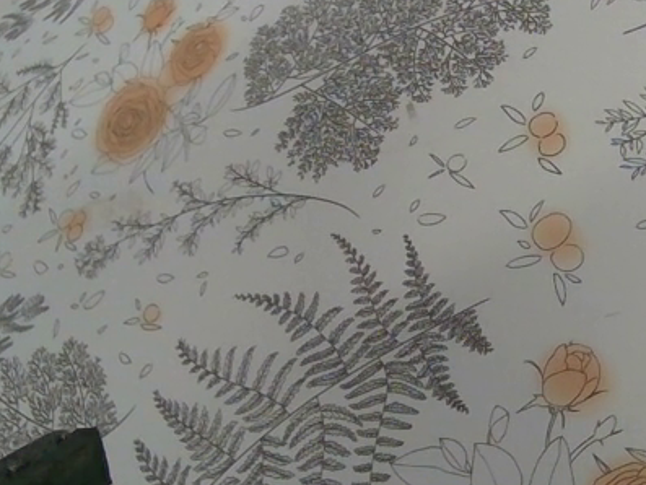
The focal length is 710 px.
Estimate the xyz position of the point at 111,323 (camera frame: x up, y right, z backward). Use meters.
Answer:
(-0.031, -0.081, -0.291)

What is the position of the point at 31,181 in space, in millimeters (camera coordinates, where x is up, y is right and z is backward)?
(29, -132, -344)

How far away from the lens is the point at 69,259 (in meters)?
0.314

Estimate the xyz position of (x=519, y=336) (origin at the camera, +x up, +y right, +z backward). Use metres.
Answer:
(-0.028, 0.059, -0.206)

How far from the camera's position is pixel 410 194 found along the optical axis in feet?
0.787

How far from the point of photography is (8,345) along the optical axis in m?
0.316

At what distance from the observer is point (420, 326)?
22.4 centimetres

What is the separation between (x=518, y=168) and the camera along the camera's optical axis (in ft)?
0.730

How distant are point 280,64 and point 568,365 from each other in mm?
166

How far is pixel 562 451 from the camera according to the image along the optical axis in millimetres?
191

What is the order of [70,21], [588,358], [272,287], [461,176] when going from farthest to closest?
[70,21]
[272,287]
[461,176]
[588,358]

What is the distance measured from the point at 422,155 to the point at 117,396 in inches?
5.70

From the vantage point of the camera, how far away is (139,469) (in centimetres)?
26.2

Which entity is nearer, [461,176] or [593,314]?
[593,314]

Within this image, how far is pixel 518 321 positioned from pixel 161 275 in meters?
0.144

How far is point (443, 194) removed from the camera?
0.766 feet

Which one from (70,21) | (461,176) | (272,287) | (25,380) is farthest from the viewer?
(70,21)

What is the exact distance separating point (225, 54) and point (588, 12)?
0.153 m

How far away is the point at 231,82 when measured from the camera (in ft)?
0.982

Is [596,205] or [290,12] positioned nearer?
[596,205]

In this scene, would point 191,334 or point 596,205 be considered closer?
point 596,205

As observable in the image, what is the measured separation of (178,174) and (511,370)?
161mm

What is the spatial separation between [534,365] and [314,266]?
86 millimetres
